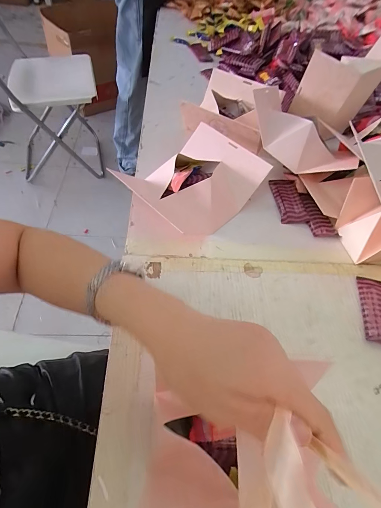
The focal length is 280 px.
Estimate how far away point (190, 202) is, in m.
0.420
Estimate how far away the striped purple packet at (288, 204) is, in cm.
48.3
